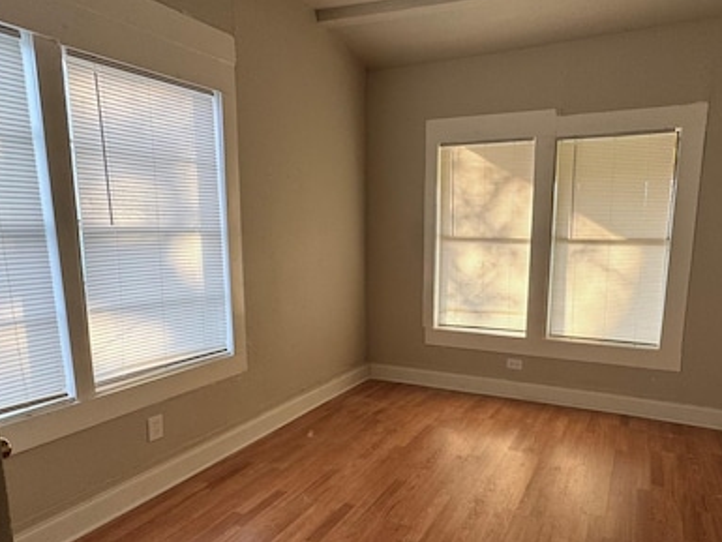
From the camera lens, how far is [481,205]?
12.0 feet

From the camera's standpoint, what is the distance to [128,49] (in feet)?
7.55

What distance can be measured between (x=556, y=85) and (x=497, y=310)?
1.67 metres

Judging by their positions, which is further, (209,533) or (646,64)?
(646,64)

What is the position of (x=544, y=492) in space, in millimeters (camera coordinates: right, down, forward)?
(937, 1122, 2212)

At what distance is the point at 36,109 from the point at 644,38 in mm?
3292

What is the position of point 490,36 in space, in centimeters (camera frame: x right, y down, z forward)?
(90, -157, 327)

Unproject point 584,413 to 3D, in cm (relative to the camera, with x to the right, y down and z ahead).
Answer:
(163, 104, 318)

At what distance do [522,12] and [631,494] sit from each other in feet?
9.21

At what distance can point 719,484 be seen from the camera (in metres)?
2.15

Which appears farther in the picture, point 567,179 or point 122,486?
point 567,179

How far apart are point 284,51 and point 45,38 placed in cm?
139

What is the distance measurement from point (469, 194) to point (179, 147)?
6.88 feet

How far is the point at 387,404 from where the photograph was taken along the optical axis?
11.6ft

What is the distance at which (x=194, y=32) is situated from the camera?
8.43 feet

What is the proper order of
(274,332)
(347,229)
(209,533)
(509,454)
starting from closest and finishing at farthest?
(209,533), (509,454), (274,332), (347,229)

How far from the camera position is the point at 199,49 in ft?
8.53

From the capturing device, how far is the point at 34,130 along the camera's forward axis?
6.64 ft

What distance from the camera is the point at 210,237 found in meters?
2.71

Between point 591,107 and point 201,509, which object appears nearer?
point 201,509

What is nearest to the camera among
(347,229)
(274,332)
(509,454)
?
(509,454)

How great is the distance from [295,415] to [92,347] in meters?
1.47

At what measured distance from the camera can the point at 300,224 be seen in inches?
131
